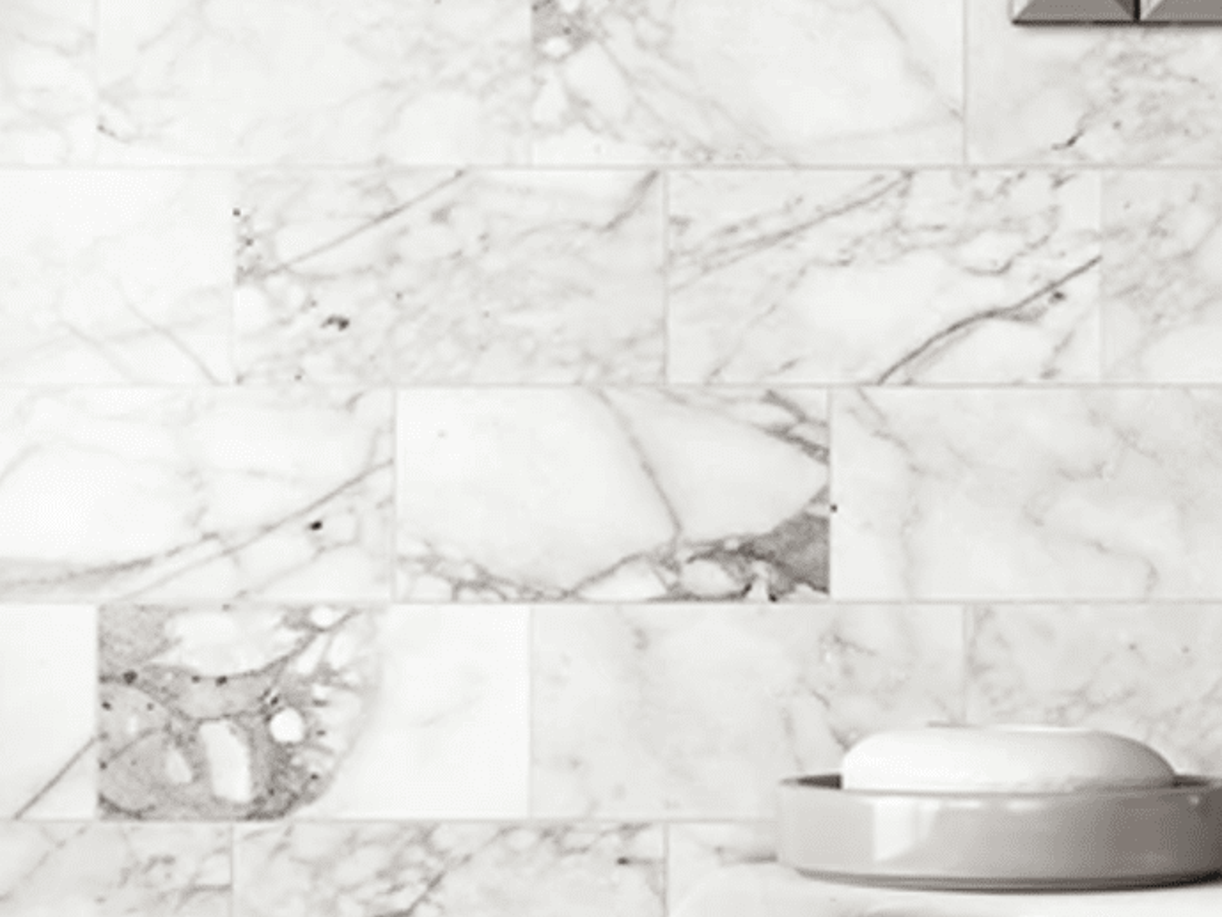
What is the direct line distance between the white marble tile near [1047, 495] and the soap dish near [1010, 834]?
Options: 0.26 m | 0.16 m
0.16 m
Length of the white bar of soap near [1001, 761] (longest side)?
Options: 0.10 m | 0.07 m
0.10 m
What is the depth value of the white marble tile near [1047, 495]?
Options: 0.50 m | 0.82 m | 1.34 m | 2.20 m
1.34 m
